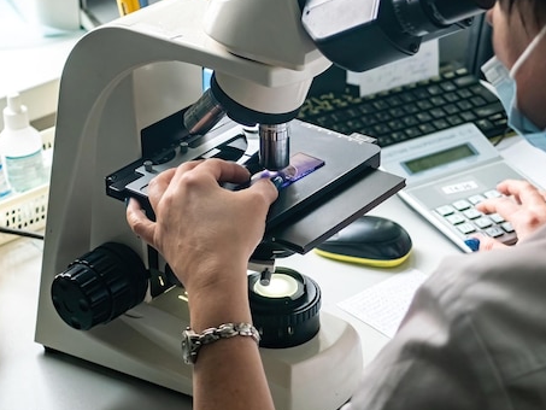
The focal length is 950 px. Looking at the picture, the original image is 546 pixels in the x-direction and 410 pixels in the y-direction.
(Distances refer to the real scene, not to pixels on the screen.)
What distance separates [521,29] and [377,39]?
4.5 inches

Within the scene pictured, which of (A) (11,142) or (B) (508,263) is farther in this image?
(A) (11,142)

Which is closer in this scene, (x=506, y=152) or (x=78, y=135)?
(x=78, y=135)

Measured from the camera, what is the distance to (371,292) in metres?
1.21

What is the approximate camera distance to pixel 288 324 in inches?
39.8

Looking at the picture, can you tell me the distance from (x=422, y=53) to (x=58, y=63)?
60cm

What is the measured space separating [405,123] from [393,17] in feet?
2.43

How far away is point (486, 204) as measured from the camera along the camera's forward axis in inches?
50.6

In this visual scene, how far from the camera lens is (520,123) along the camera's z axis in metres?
0.81

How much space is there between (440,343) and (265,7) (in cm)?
33

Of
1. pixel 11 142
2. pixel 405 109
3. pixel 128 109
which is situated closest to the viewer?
pixel 128 109

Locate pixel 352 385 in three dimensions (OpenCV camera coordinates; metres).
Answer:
(0.09, 0.20, 1.06)

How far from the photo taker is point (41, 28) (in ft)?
5.14

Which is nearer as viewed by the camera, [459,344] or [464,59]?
[459,344]

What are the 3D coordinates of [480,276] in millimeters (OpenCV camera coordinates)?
(143, 50, 665)

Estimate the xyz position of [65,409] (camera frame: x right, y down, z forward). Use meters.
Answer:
(-0.23, 0.23, 1.05)

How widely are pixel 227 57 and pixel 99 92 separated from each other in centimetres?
20

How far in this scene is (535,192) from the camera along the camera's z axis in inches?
49.5

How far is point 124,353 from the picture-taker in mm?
1076

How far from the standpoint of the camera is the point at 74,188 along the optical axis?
1.05 meters

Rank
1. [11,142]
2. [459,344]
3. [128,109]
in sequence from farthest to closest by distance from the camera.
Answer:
[11,142] → [128,109] → [459,344]

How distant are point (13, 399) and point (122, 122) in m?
0.34

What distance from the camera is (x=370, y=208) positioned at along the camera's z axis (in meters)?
0.96
